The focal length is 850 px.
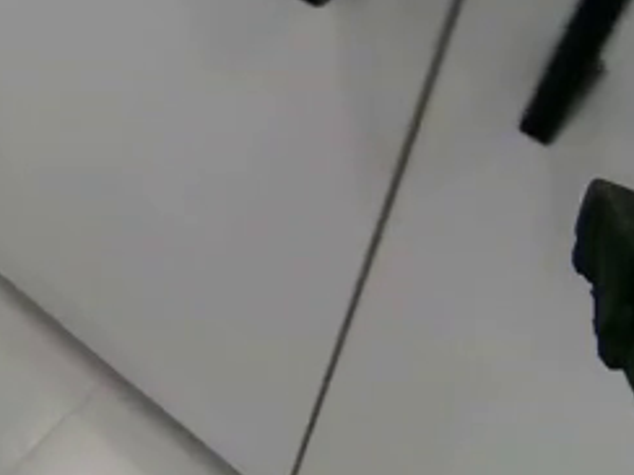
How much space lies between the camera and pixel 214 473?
758 millimetres

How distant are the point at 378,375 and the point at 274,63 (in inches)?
6.80

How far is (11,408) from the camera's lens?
2.525 feet

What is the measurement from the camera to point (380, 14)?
27.4cm

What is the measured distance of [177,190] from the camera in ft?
1.409

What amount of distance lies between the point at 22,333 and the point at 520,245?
2.057ft

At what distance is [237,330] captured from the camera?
0.493 m

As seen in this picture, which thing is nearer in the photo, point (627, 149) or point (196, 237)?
point (627, 149)

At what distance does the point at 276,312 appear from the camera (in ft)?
1.468

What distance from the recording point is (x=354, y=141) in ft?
1.054

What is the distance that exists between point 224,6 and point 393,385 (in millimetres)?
201

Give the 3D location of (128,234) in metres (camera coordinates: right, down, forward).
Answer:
(-0.115, -0.001, 0.503)

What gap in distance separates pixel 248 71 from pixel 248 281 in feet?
0.473

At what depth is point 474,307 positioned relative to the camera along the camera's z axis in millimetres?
340

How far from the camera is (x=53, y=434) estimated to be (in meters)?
0.762

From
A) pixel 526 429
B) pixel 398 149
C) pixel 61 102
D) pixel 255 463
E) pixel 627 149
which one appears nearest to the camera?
pixel 627 149

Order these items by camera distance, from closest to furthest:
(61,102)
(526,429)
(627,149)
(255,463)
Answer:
1. (627,149)
2. (526,429)
3. (61,102)
4. (255,463)

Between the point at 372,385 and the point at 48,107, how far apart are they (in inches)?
9.12

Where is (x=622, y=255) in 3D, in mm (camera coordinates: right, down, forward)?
(38, 2, 115)

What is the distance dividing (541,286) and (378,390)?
0.473ft

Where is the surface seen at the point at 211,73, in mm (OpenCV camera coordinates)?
(-45, -67, 348)

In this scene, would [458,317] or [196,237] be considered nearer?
[458,317]

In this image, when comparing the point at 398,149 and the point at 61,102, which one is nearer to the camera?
the point at 398,149
